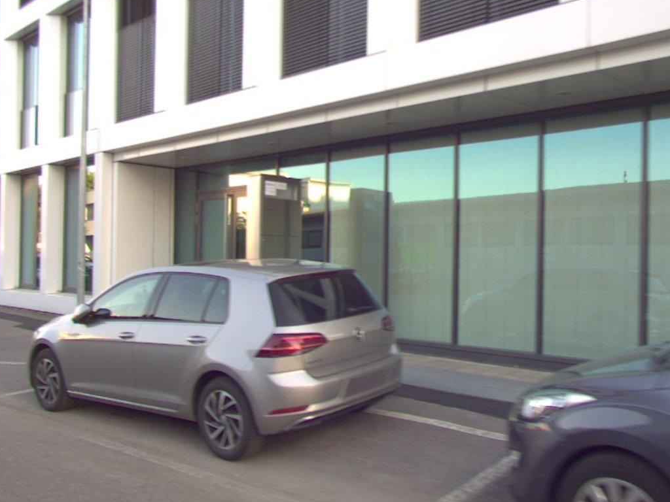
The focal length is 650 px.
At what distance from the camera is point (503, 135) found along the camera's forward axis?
9.80 m

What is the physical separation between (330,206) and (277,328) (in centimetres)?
624

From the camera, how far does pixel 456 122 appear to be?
900cm

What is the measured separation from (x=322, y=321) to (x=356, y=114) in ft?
14.6

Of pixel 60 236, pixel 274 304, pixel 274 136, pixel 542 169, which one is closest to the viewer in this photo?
pixel 274 304

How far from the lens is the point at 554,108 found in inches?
315

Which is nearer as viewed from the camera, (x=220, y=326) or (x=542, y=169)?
(x=220, y=326)

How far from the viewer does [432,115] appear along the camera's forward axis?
28.1ft

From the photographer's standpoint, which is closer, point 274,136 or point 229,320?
point 229,320

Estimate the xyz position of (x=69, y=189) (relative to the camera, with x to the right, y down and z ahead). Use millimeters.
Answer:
(-6140, -1386, 15800)

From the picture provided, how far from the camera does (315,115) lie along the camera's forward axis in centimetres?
934

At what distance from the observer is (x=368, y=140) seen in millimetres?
10317

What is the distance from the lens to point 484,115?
8540mm

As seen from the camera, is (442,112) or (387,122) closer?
(442,112)

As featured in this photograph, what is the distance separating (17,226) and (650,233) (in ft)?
51.7

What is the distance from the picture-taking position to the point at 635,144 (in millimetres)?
7179

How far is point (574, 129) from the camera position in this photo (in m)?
8.89

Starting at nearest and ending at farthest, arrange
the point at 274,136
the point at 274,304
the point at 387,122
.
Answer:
1. the point at 274,304
2. the point at 387,122
3. the point at 274,136

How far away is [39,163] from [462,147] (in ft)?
37.0

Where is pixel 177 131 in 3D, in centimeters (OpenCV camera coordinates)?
(-267, -200, 1151)

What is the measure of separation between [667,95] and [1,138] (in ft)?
53.6

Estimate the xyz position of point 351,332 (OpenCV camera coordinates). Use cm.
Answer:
(14, 61, 507)

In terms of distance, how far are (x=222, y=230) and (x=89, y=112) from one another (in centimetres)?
363
